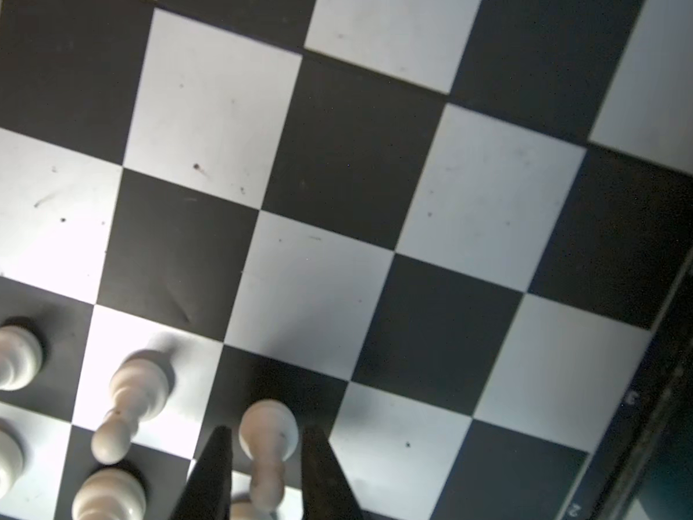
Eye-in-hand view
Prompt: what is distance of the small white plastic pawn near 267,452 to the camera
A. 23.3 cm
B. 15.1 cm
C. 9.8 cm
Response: C. 9.8 cm

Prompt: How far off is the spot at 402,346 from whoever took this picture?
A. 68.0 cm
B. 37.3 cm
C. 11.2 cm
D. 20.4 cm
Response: C. 11.2 cm

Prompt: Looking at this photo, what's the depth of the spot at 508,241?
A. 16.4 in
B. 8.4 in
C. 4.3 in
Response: C. 4.3 in

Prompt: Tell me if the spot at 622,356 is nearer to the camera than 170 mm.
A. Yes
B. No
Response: A. Yes

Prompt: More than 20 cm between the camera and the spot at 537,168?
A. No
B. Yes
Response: A. No

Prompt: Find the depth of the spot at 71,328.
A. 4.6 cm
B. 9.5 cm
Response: B. 9.5 cm

